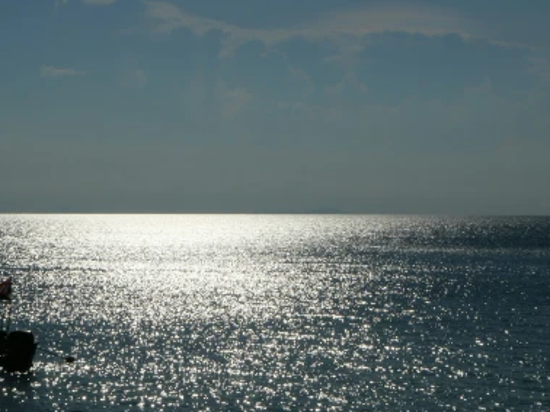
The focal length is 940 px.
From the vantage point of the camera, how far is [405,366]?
48604 millimetres

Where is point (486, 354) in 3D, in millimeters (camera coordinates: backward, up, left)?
(-52779, -8179, -11543)

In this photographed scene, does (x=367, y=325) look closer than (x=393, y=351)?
No

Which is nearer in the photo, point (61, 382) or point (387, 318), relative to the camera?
point (61, 382)

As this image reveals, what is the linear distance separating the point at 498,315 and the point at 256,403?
1597 inches

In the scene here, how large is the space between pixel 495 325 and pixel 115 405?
1455 inches

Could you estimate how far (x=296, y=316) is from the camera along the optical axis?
72654 mm

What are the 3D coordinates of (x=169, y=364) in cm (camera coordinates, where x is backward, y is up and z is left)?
(-4848, -828, 548)

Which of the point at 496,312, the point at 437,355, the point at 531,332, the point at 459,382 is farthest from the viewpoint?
the point at 496,312

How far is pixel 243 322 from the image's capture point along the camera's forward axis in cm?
6897

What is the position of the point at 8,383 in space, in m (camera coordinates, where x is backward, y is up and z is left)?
(-43.25, -8.41, 12.61)

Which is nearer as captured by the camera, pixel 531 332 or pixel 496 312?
pixel 531 332

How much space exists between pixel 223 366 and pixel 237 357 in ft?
11.6

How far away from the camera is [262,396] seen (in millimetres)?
39236

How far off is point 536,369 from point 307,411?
16.2 m

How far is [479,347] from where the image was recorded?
2191 inches

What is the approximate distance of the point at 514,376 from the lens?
148 feet

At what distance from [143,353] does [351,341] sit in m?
13.4

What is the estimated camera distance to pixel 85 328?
65.9 metres

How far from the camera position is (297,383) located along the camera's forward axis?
42354 mm

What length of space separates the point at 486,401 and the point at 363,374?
7967 mm

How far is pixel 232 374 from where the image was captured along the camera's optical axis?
4507cm

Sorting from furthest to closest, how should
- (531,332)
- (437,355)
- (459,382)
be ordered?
(531,332) → (437,355) → (459,382)
